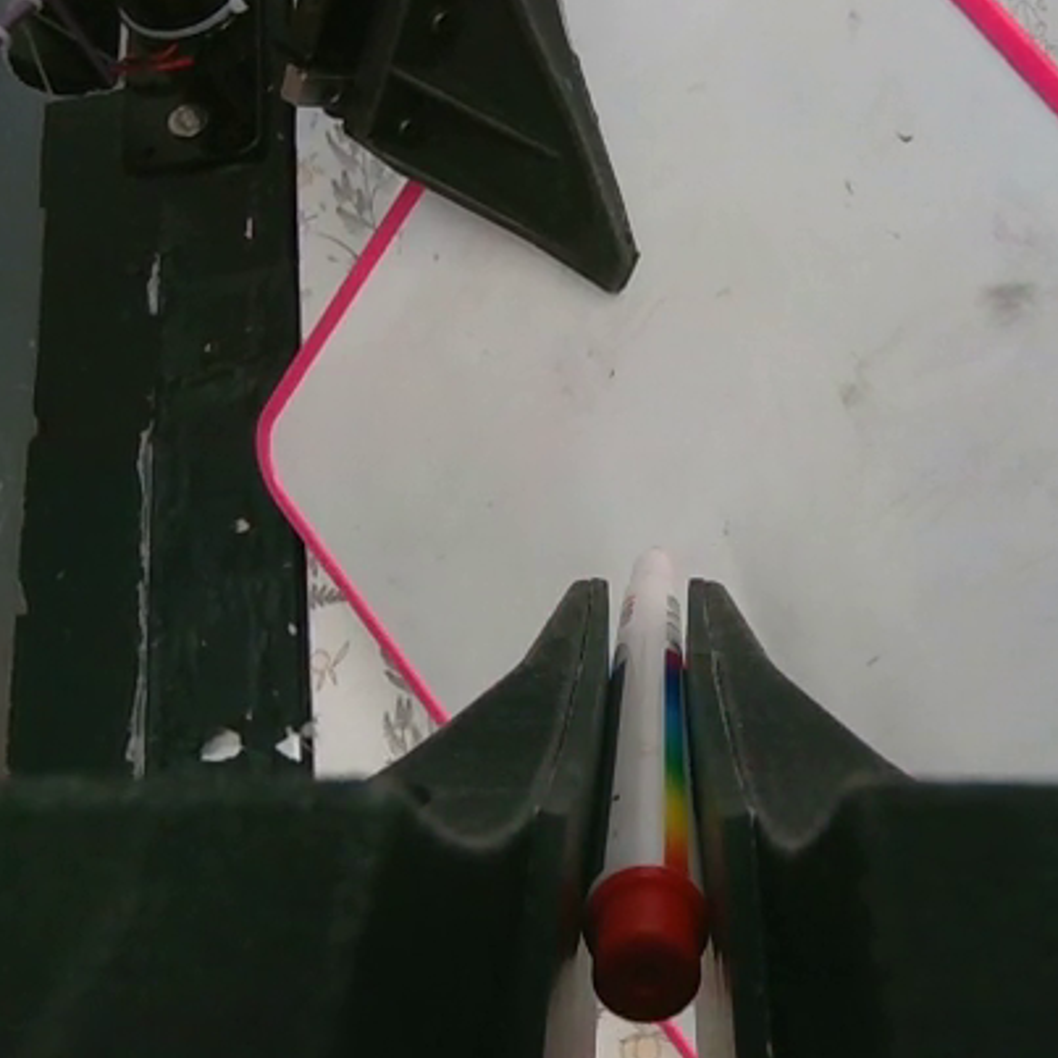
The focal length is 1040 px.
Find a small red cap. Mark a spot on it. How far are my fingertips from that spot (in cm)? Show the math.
Where the fingertips would meet: pixel (652, 604), depth ~ 14.9 cm
Small red cap: pixel (647, 912), depth ~ 8.1 cm
Ahead = object depth - fingertip depth = 8.1 - 14.9 = -6.8 cm
Right of the fingertips ~ 0.0 cm
Down from the fingertips ~ 1.5 cm
Total distance = sqrt(ahead**2 + right**2 + down**2) = sqrt((-6.8)**2 + 0.0**2 + 1.5**2) = 7.0 cm
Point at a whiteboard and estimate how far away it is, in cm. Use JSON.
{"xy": [928, 381], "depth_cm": 23.5}
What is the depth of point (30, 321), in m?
0.47
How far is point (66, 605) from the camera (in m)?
0.43
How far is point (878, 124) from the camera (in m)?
0.23
